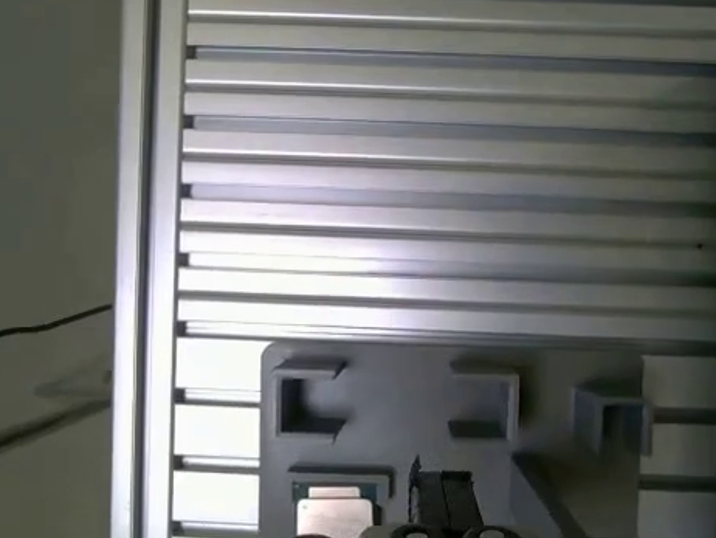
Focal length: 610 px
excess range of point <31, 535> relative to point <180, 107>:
0.850 m
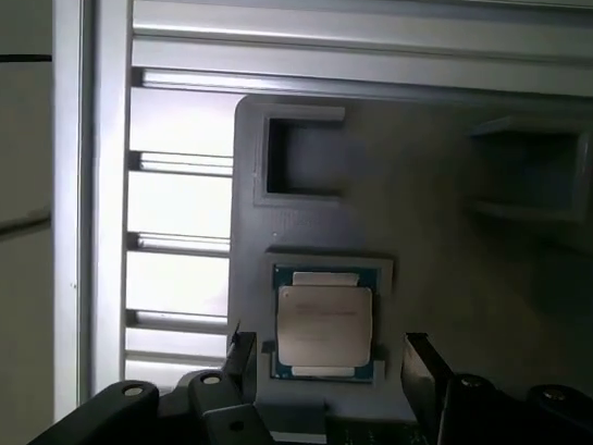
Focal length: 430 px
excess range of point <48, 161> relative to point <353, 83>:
0.837 m
